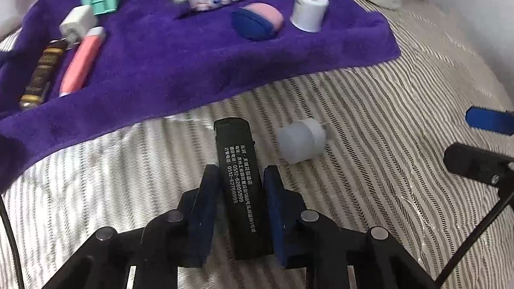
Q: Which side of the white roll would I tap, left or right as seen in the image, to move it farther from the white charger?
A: left
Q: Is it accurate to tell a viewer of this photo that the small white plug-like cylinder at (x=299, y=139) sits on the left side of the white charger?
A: no
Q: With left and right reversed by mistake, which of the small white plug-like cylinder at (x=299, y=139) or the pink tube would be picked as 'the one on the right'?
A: the pink tube
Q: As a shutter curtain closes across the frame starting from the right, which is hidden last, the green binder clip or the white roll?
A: the green binder clip
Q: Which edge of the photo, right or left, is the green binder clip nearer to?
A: left
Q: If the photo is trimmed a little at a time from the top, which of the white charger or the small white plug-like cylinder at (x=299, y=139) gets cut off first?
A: the white charger
